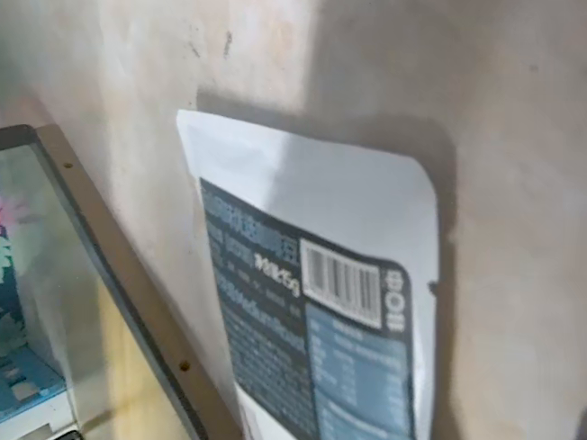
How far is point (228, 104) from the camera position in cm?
15.6

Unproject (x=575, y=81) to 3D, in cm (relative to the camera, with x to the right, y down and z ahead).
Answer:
(3.8, -1.7, 7.7)

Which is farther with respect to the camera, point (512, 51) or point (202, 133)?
point (202, 133)

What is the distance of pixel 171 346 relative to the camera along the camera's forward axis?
242mm

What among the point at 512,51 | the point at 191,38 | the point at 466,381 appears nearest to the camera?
the point at 512,51

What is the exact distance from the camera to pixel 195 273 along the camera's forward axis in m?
0.214

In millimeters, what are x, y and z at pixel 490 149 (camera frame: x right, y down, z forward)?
(31, -11, 93)

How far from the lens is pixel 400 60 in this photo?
0.335ft

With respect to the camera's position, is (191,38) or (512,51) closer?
(512,51)

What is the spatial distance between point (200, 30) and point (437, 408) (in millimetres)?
102

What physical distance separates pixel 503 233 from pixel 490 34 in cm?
3.0

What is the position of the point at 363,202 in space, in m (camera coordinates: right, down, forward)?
(0.014, -0.004, 0.118)

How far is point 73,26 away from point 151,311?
111mm

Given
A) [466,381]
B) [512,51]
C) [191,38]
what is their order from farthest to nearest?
[191,38], [466,381], [512,51]

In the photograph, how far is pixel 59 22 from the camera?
0.837 feet

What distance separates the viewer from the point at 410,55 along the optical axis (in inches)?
3.93

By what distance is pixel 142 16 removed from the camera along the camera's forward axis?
0.604 feet

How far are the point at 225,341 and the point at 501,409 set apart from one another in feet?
0.381

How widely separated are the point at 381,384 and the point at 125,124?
139mm

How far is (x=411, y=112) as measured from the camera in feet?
0.340

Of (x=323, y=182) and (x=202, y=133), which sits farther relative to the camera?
(x=202, y=133)

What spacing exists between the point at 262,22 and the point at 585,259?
82 millimetres

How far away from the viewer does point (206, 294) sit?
0.697 feet
